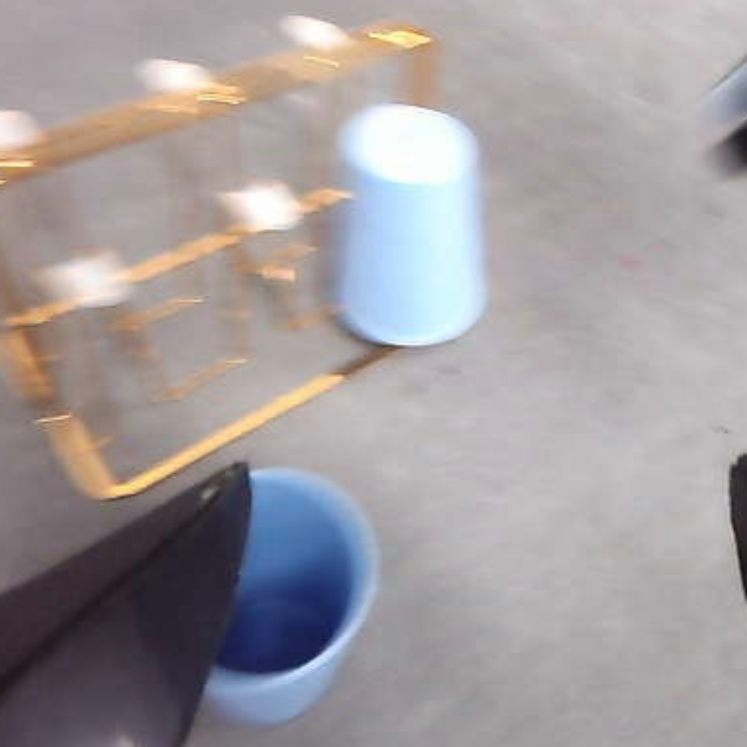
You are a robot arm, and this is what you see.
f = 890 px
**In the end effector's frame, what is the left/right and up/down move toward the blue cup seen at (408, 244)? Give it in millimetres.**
41 to the left and 55 down

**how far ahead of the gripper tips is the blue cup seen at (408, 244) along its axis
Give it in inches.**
12.5

